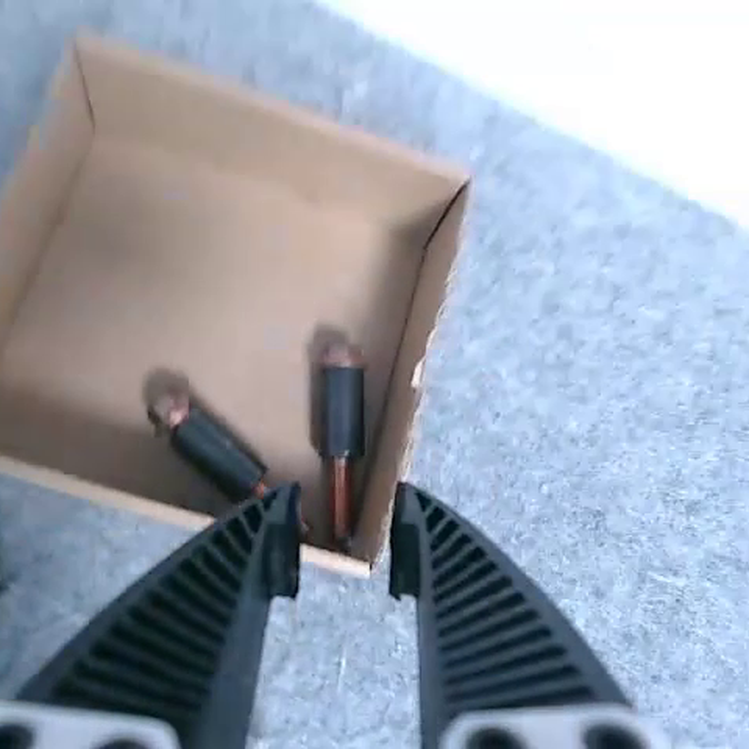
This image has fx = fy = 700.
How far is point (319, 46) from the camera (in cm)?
32.2
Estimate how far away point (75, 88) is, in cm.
25.6
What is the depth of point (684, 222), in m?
0.333
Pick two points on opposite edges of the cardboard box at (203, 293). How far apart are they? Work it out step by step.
Actual size ≈ 14.7 cm
Opposite edges: (132, 509), (268, 101)
Apparent size = √((268 - 132)² + (509 - 101)²) = 430 px
